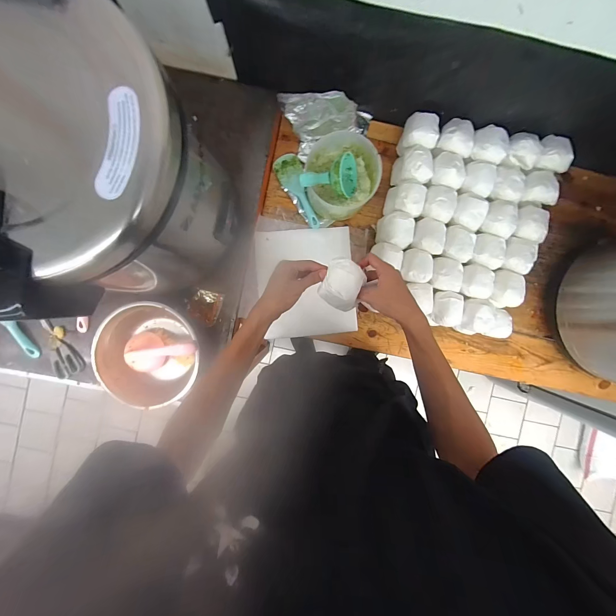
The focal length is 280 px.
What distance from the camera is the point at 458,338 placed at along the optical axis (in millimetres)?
730

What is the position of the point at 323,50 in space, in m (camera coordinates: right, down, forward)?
(0.032, -0.521, 0.560)

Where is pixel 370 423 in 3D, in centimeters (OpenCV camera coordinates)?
(12.9, 24.1, 57.6)

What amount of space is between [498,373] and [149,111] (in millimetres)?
908

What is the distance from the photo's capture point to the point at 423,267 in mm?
647

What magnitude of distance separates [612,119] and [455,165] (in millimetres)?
331

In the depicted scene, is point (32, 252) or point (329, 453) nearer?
point (32, 252)

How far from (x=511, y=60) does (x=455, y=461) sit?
693 millimetres

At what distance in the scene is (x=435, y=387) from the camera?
0.412 meters

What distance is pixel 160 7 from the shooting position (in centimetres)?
51.5

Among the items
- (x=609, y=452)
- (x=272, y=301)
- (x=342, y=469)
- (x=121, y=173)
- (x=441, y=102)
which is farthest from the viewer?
(x=609, y=452)

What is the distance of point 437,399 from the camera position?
0.412 metres

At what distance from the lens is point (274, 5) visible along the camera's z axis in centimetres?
48.7

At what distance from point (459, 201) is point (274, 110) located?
0.493 m

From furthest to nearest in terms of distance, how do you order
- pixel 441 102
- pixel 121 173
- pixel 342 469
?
pixel 441 102, pixel 342 469, pixel 121 173

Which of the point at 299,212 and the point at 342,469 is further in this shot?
the point at 299,212

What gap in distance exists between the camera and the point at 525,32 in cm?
45.1

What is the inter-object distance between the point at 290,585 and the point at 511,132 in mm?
1035

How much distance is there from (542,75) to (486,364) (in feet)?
2.073

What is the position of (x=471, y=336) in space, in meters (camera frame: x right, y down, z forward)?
(0.427, 0.074, 0.725)

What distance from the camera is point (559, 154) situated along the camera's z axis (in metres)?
0.632

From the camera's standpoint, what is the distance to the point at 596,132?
0.635 meters
